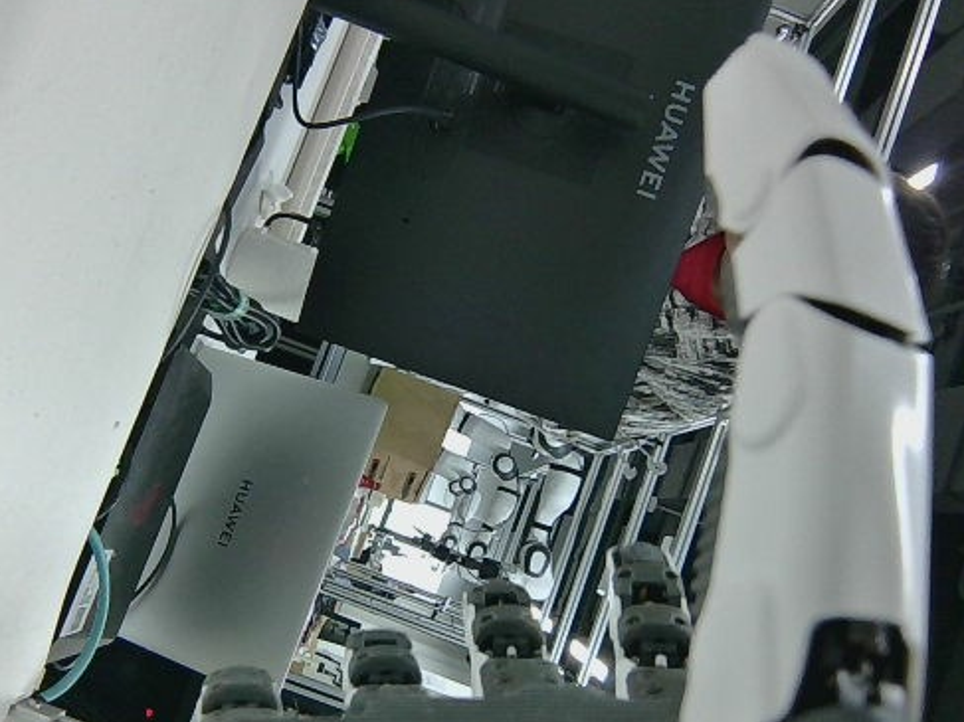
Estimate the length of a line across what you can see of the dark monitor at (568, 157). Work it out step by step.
Physical size ~ 30.8 cm
Edge pixels: (375, 89), (696, 203)
Size in the image = sqrt((696 - 375)**2 + (203 - 89)**2) = 341 px
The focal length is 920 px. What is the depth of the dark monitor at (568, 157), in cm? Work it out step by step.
Depth = focal length * physical size / size in the image = 920 * 30.8 / 341 = 83.1 cm
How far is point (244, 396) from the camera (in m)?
0.948
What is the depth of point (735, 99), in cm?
11.0
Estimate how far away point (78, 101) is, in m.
0.372
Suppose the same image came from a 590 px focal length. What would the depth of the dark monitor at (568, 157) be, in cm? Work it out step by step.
Depth = focal length * physical size / size in the image = 590 * 30.8 / 341 = 53.3 cm
